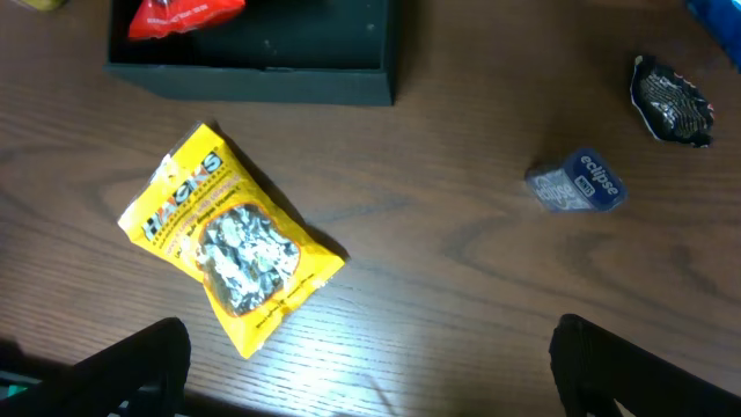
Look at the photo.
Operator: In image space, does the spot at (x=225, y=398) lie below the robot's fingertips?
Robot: Yes.
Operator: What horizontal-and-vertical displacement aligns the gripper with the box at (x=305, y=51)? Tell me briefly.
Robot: You'd go 0.054m left and 0.059m up.
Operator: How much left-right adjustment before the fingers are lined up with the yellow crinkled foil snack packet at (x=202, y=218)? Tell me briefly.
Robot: My estimate is 0.131m left.
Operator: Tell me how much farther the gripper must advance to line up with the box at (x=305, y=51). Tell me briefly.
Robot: About 0.271m, forward only.
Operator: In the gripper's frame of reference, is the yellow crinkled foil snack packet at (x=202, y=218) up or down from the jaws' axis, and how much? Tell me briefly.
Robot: The gripper should go 0.060m down.
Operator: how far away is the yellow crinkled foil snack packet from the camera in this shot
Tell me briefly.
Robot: I'd estimate 0.295m.
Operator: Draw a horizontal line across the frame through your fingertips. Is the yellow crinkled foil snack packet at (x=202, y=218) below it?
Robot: No.
